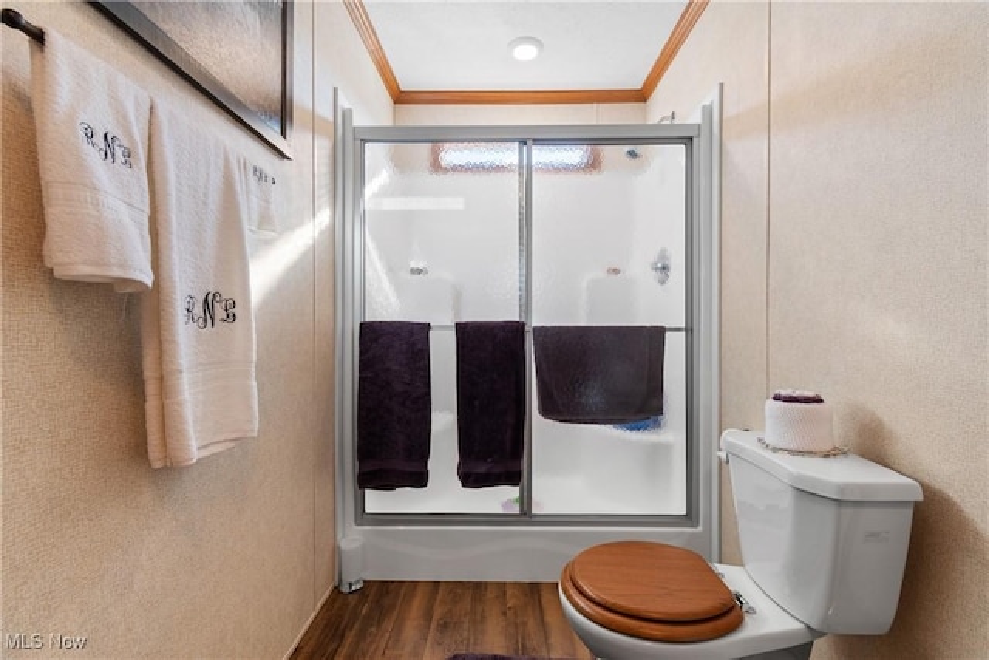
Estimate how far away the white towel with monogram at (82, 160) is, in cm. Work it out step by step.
Opposite edges: (73, 42), (81, 282)
Actual size ≈ 31.6 cm
Size in the image = sqrt((81 - 73)^2 + (282 - 42)^2) = 240 px
Focal length ≈ 460 px
Depth = focal length * actual size / size in the image = 460 * 31.6 / 240 = 60.6 cm
